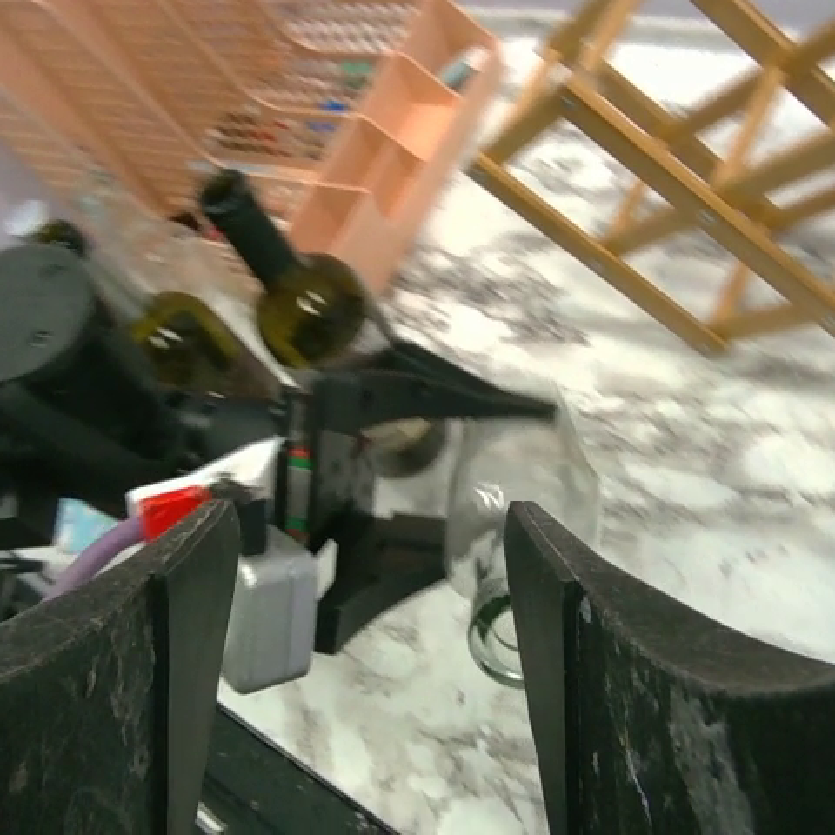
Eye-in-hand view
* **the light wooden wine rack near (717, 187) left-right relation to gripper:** Right
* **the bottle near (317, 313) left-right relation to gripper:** Left
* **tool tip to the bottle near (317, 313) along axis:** 246mm
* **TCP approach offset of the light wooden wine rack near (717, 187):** 286mm
